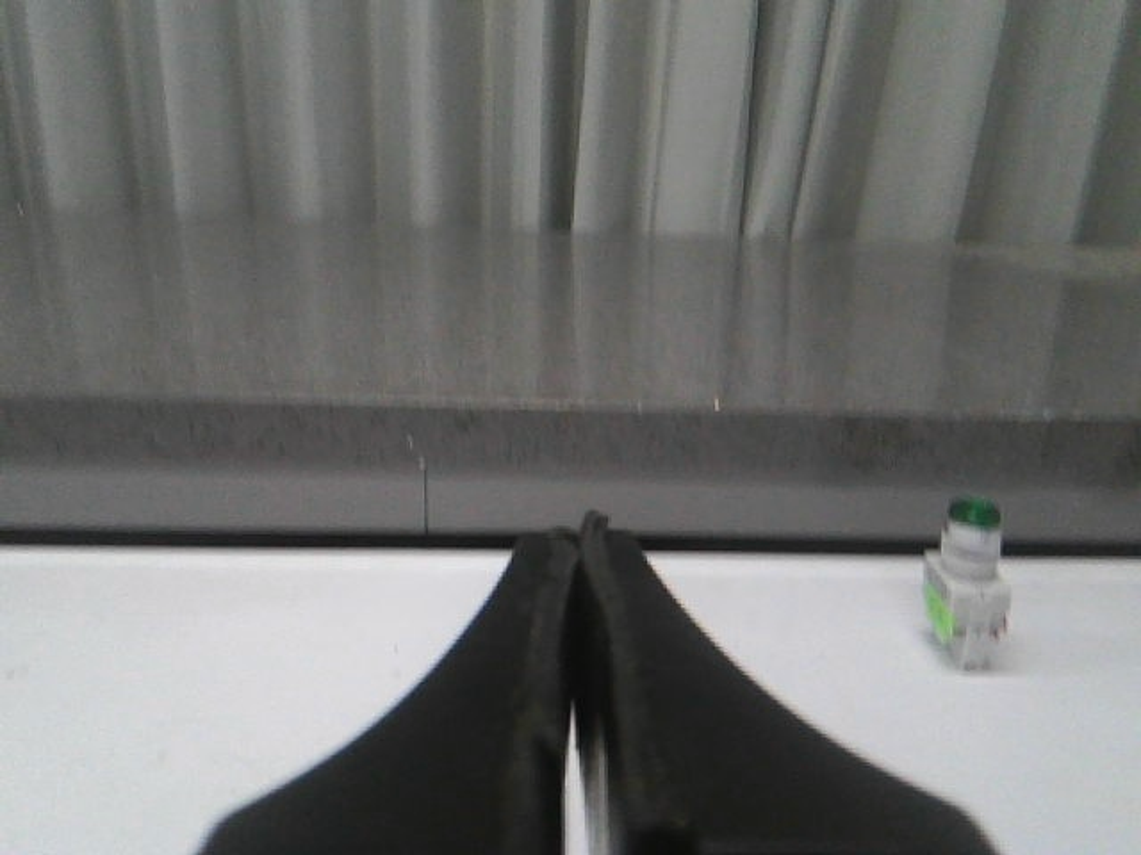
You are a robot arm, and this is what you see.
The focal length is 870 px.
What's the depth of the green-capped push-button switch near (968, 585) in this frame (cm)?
43.6 cm.
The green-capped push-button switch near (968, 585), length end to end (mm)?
89 mm.
